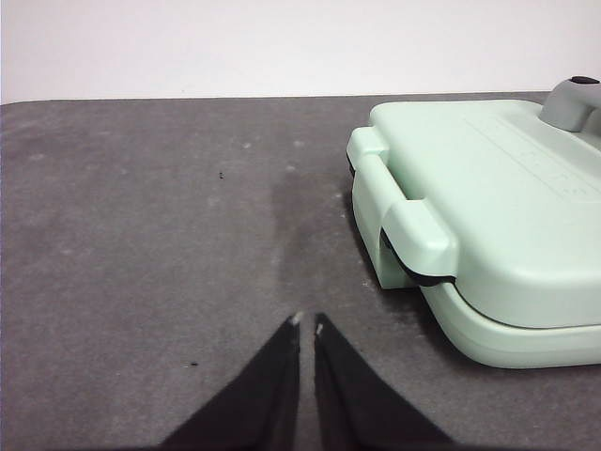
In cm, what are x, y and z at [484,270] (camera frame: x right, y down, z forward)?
(8.5, 2.1, 20.7)

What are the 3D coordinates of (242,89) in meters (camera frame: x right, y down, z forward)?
(-0.104, -0.219, 0.686)

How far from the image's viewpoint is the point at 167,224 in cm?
37.6

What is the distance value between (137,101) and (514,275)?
2.040ft

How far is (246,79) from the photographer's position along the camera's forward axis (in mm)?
679

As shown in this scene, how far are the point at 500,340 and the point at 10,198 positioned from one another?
0.431 metres

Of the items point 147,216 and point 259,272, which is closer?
point 259,272

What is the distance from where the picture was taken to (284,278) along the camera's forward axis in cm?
31.9

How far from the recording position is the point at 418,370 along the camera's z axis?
9.92 inches

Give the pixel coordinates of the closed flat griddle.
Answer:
(488, 197)

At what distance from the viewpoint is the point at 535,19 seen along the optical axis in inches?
27.02

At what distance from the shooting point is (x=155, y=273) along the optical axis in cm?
32.0

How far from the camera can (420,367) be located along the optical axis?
254mm

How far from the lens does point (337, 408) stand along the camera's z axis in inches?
3.15

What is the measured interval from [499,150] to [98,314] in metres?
0.295

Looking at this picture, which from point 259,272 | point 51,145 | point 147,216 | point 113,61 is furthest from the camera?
point 113,61

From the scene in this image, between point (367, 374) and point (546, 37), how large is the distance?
0.801 metres

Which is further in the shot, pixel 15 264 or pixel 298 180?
pixel 298 180
